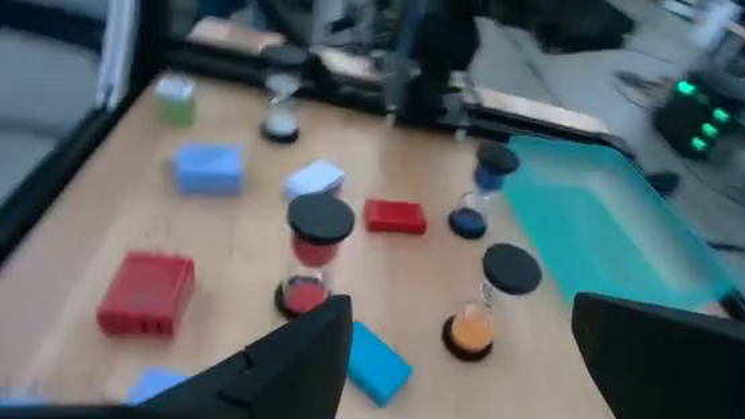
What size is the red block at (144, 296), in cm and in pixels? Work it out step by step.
Real span ≈ 5.9 cm
Edges: (144, 333), (146, 252)
Span in the image = √((146 − 144)² + (333 − 252)²) = 81 px
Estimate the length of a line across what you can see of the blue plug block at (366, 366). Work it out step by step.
Real span ≈ 3.7 cm
Edges: (354, 382), (386, 344)
Span in the image = √((386 − 354)² + (382 − 344)²) = 50 px
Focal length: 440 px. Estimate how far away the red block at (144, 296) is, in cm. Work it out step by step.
Distance from the camera = focal length × real span / span in the image = 440 × 5.9 / 81 = 32.0 cm
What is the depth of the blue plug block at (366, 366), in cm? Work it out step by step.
Distance from the camera = focal length × real span / span in the image = 440 × 3.7 / 50 = 32.6 cm
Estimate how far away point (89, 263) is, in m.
0.333
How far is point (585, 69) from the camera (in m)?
4.028
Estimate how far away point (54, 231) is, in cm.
34.5
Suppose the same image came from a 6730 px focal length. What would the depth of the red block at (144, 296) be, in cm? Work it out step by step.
Distance from the camera = focal length × real span / span in the image = 6730 × 5.9 / 81 = 490.2 cm
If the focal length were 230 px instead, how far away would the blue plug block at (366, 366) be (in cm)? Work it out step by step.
Distance from the camera = focal length × real span / span in the image = 230 × 3.7 / 50 = 17.0 cm
